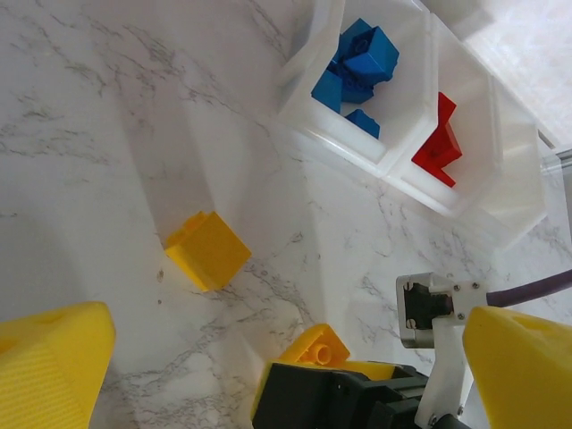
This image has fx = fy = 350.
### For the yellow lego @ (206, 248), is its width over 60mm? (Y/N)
N.

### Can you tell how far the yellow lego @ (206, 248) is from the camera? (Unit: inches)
About 8.4in.

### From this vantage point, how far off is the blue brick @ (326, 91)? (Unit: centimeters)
About 30.6cm.

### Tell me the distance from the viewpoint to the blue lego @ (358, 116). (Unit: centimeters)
About 32.4cm.

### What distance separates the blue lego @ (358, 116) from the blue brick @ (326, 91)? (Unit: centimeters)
About 4.1cm.

